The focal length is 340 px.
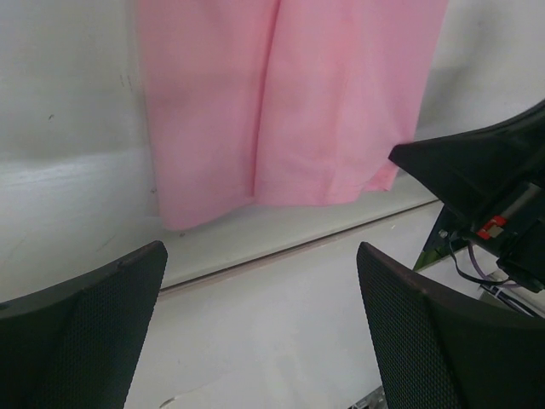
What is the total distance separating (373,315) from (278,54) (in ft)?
0.512

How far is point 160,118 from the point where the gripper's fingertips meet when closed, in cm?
9.2

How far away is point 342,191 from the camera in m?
0.268

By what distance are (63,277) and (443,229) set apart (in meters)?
0.440

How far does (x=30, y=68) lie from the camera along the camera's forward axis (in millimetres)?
143

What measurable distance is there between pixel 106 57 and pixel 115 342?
0.419ft

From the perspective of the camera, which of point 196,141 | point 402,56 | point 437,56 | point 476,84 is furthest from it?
point 476,84

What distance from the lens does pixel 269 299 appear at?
1.046 feet

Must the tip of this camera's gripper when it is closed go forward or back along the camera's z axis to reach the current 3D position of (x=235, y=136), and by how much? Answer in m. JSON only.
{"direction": "forward", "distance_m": 0.066}

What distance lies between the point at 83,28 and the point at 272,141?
0.393 feet

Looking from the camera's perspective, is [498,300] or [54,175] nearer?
[54,175]

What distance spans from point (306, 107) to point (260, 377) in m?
0.317

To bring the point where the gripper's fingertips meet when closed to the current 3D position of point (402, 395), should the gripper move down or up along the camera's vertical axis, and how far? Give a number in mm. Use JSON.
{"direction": "down", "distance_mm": 37}

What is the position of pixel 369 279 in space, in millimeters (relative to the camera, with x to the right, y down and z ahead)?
(37, 27, 127)

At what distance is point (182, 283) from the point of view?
25.5cm

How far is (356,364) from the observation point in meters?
0.560

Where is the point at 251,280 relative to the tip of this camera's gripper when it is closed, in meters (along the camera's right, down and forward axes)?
(-0.012, 0.047, 0.141)

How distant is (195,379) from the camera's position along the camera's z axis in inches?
12.65

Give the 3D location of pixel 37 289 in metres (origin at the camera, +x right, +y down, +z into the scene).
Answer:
(-0.138, 0.048, 0.194)

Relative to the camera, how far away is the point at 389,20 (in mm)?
230

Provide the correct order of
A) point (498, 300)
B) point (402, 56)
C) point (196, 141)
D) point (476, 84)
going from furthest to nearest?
point (498, 300) > point (476, 84) > point (402, 56) > point (196, 141)

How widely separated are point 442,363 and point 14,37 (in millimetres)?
187

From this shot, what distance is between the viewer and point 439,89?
307mm

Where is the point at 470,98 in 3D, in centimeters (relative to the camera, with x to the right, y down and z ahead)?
(20.6, -11.3, 34.4)

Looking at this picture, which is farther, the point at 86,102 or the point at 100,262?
the point at 100,262

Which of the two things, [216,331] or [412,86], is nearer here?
[412,86]

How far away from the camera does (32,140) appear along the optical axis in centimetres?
15.6
